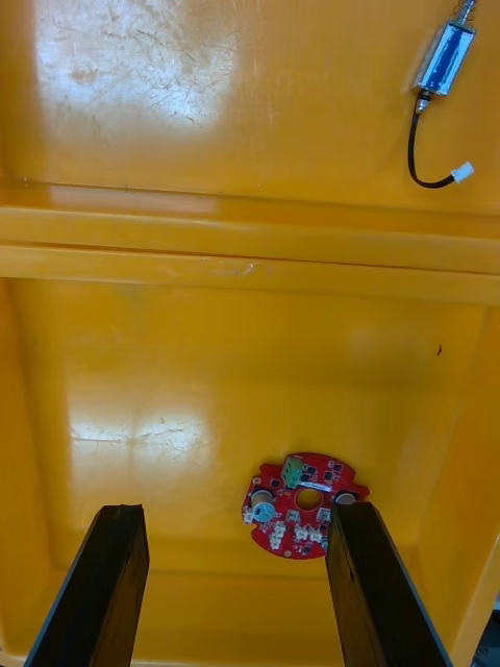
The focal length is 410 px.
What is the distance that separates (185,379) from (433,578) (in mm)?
241

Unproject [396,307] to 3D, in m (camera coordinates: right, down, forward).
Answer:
(0.098, -0.010, 0.257)

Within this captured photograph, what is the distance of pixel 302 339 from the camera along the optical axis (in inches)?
10.42

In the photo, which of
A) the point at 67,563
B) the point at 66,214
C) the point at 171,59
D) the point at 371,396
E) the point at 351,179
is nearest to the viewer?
the point at 66,214

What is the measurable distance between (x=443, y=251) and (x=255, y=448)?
7.36 inches

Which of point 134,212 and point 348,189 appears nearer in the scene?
point 134,212

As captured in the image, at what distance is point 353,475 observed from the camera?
0.301 meters

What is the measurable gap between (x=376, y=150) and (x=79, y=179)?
0.166m

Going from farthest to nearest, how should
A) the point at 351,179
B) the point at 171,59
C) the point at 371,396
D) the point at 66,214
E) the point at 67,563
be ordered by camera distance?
the point at 67,563 → the point at 371,396 → the point at 351,179 → the point at 171,59 → the point at 66,214

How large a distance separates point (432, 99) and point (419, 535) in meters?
0.313

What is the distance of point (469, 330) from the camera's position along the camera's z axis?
26.4cm

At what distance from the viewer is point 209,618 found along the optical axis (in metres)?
0.318

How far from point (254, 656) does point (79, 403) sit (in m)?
0.226

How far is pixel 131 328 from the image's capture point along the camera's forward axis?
10.32 inches

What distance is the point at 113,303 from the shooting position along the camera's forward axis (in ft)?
0.840

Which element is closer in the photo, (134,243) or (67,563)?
(134,243)

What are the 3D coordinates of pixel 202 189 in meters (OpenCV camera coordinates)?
(-0.021, -0.076, 0.231)

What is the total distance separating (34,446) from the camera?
29.7cm

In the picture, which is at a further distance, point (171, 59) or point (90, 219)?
point (171, 59)

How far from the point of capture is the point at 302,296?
25.4 centimetres

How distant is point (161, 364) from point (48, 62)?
0.180m

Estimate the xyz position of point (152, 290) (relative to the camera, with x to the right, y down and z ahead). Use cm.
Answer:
(-5.4, -2.0, 25.3)

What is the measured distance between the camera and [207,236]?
0.580ft
